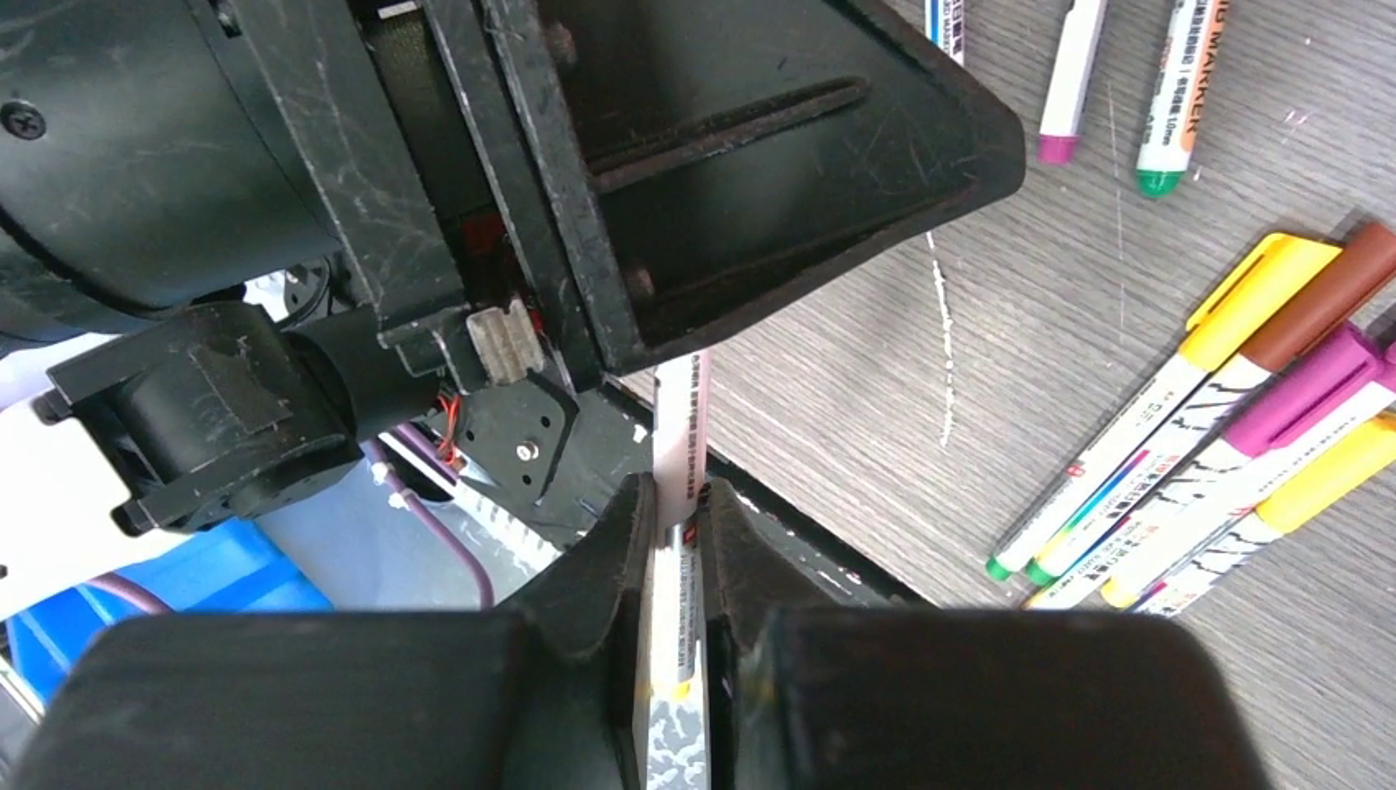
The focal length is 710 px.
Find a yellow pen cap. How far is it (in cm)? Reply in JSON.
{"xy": [1286, 259], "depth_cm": 18.4}
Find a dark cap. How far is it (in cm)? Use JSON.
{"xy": [1358, 272], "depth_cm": 17.8}
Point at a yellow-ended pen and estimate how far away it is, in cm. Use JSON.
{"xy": [1358, 456], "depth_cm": 19.1}
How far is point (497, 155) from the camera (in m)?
0.080
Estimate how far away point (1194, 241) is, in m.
0.200
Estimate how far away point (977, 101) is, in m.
0.113
